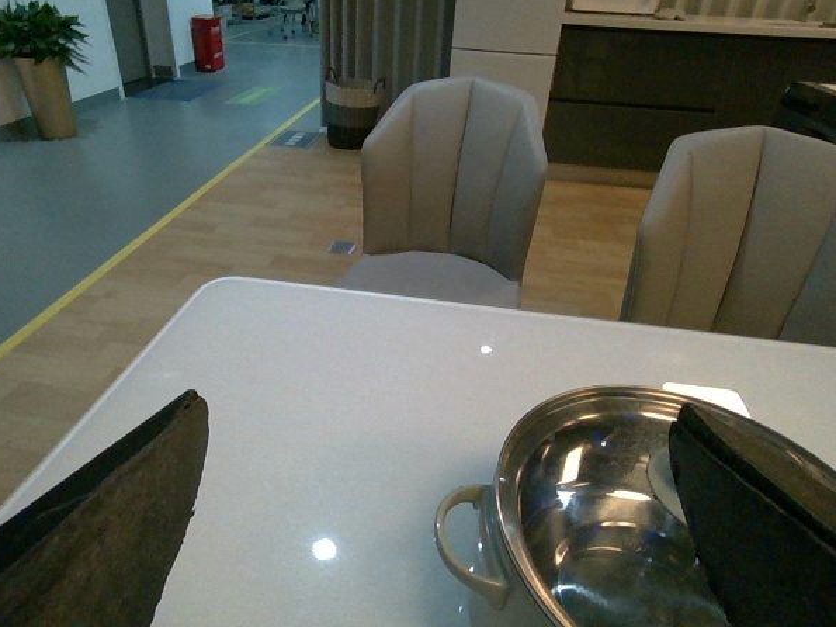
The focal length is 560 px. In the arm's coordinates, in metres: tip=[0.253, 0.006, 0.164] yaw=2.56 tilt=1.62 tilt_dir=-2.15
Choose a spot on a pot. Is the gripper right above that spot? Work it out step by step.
Pot: pixel (580, 548)
Going straight down, the gripper lands: below the picture
Offset right in the picture ≈ 0.148 m
Offset up in the picture ≈ 0.206 m
Picture right, in the arm's axes = (cos(yaw), sin(yaw)) = (cos(2.56), sin(2.56)) = (-0.836, 0.549)
Picture up, in the arm's axes = (-sin(yaw), cos(yaw)) = (-0.549, -0.836)
Move = offset right · picture right + offset up · picture up = 0.148 · (-0.836, 0.549) + 0.206 · (-0.549, -0.836) = (-0.237, -0.091) m
Target = tip + move = (0.253, 0.006) + (-0.237, -0.091) = (0.016, -0.085) m
Length of the move = √((-0.237)² + (-0.091)²) = 0.254 m
Lined up (within 0.02 m)? 0.254 ≥ 0.02, so no
